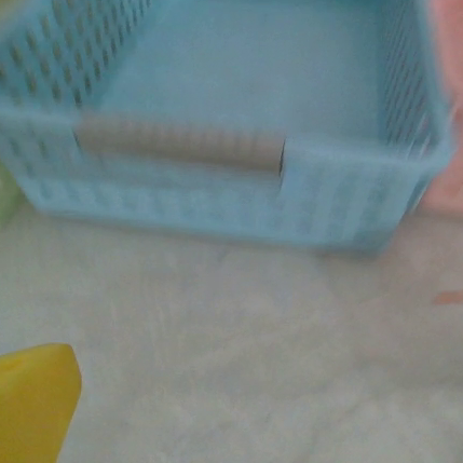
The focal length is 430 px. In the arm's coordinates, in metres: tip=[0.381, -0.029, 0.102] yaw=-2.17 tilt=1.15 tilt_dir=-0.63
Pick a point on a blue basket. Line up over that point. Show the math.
Blue basket: pixel (358, 193)
Spot straight below the gripper: (277, 451)
Gap right in the image ≈ 0.031 m
Gap up in the image ≈ 0.087 m
Image right, in the arm's axes = (cos(yaw), sin(yaw)) = (cos(-2.17), sin(-2.17)) = (-0.564, -0.826)
Image up, in the arm's axes = (-sin(yaw), cos(yaw)) = (0.826, -0.564)
Move = gap right × image right + gap up × image up = 0.031 × (-0.564, -0.826) + 0.087 × (0.826, -0.564) = (0.054, -0.075) m
New position = tip + move = (0.381, -0.029) + (0.054, -0.075) = (0.435, -0.104) m
Distance to move = √(0.054² + (-0.075)²) = 0.092 m
Lined up before the move (within 0.02 m)? 0.092 ≥ 0.02, so no
